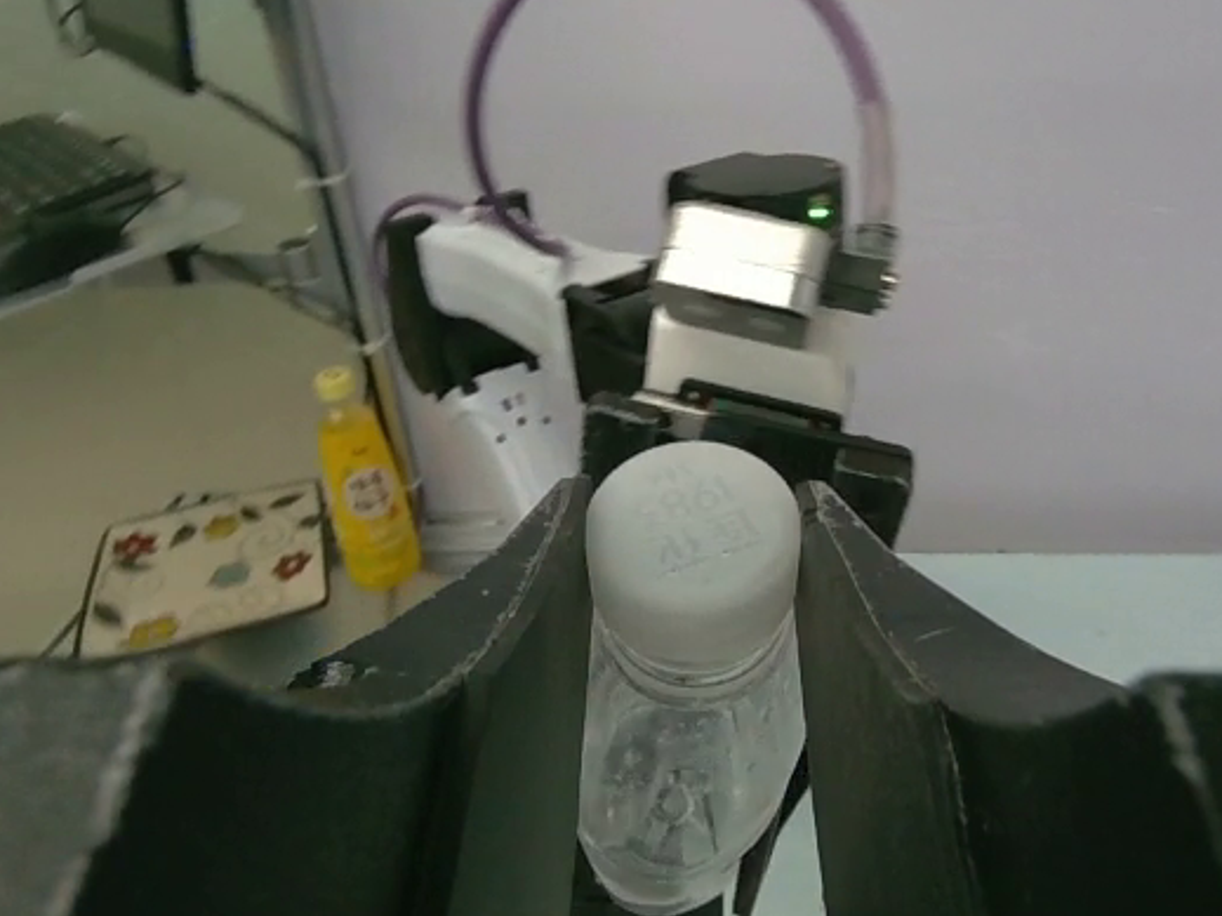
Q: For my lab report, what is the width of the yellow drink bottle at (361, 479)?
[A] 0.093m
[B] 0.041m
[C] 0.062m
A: [C] 0.062m
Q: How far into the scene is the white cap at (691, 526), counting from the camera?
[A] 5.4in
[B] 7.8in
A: [A] 5.4in
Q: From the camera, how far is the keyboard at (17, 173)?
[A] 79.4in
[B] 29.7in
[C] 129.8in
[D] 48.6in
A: [B] 29.7in
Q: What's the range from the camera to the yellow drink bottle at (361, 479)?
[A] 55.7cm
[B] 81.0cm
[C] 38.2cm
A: [B] 81.0cm
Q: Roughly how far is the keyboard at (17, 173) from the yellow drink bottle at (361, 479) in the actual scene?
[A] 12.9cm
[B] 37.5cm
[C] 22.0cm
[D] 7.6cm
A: [B] 37.5cm
